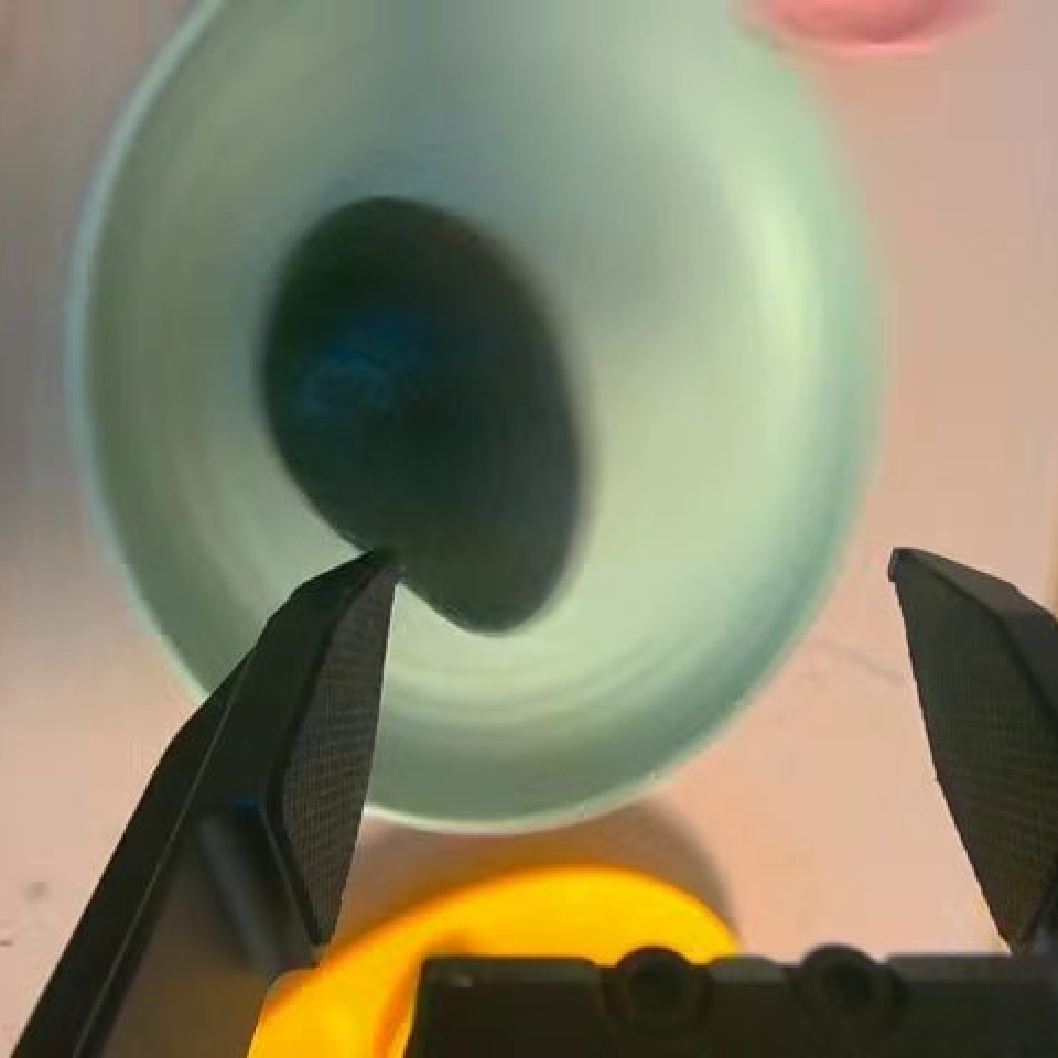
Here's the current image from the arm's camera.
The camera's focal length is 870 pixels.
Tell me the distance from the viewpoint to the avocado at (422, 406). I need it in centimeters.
18.6 cm
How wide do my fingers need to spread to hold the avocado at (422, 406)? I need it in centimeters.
6.7 cm
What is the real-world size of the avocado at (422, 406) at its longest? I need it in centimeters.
9.4 cm
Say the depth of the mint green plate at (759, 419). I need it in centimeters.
23.0 cm
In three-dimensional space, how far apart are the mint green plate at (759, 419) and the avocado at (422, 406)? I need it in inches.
3.6 in
